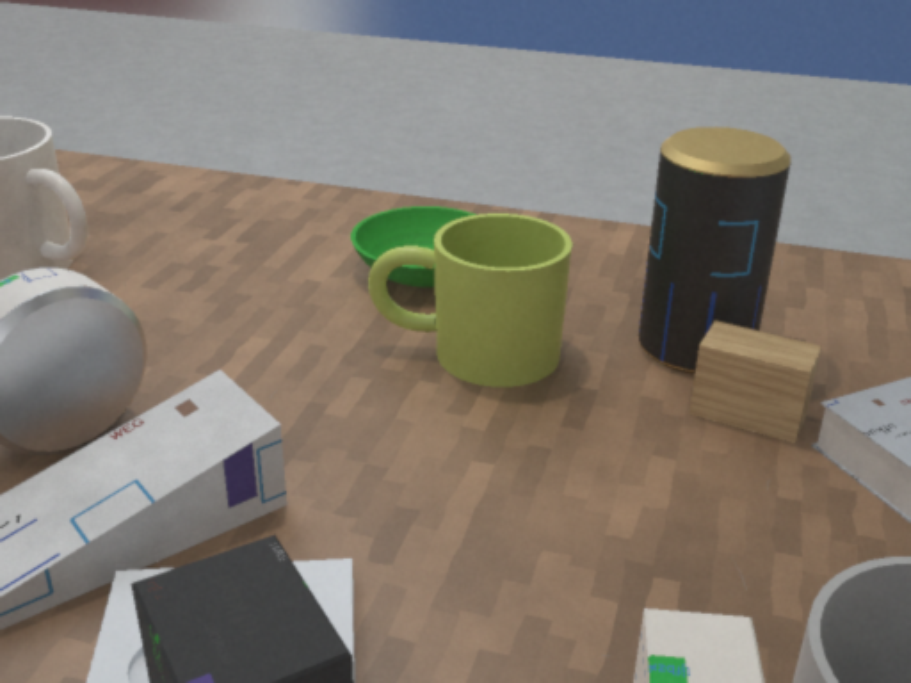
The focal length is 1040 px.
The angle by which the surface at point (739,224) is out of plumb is 0°.
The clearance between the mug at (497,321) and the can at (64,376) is 4.9 in.
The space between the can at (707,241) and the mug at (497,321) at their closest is 1.7 in.
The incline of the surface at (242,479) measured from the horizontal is 90°.
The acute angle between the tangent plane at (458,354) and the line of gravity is 2°.
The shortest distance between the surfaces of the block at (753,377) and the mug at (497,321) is 3.0 in.
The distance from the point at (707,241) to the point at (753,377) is 2.9 in.
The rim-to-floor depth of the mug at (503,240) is 2.5 in.
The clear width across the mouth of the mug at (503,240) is 2.6 in.
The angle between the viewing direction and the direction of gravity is 60°.
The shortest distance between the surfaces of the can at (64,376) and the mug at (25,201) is 4.8 in.
